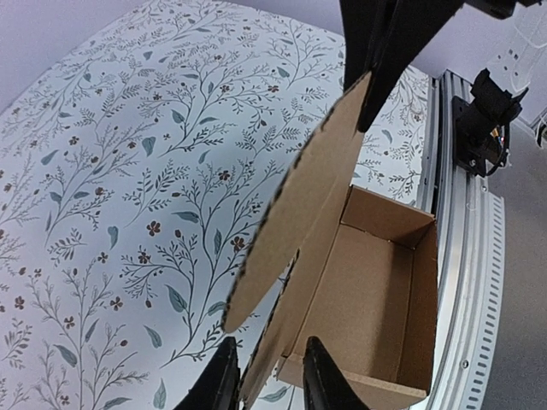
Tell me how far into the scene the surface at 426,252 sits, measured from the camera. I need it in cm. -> The surface at 426,252 sits about 25.0 centimetres away.
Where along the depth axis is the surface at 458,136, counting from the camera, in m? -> It's about 0.430 metres away.
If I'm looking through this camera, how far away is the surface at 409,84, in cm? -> I'd estimate 49.9 centimetres.
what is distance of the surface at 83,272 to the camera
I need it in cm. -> Maybe 27.0 centimetres.
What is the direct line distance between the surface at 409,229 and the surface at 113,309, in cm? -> roughly 31.5 centimetres
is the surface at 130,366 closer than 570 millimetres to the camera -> yes
